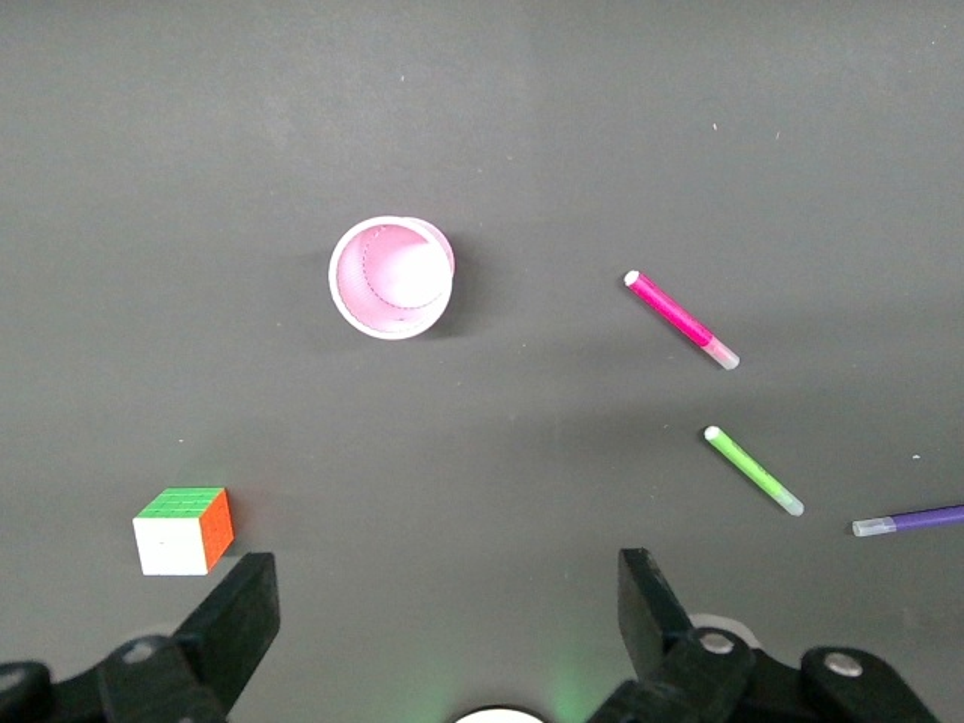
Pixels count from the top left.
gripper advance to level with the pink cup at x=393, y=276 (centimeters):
35.9
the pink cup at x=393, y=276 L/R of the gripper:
left
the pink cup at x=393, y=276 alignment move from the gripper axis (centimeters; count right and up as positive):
[-7.2, 11.2]
